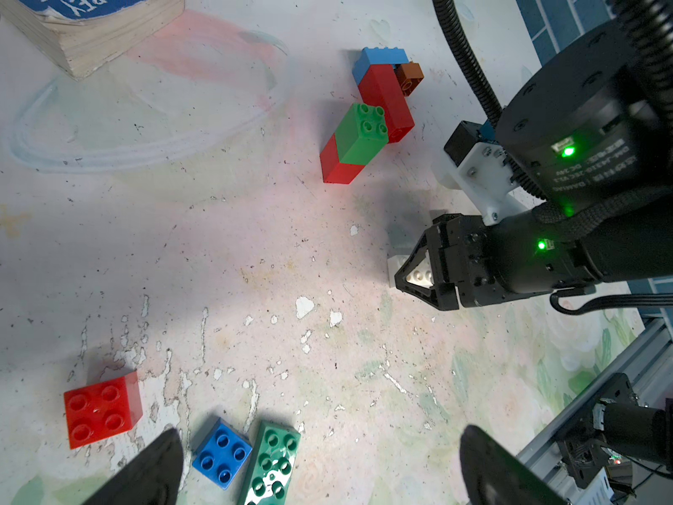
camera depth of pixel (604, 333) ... 487 mm.
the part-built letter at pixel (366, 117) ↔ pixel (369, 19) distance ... 237 mm.
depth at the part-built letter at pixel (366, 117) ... 261 mm.
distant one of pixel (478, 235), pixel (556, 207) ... Pixel (478, 235).
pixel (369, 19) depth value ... 408 mm.
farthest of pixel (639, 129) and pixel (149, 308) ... Pixel (149, 308).
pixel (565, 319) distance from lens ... 450 mm.
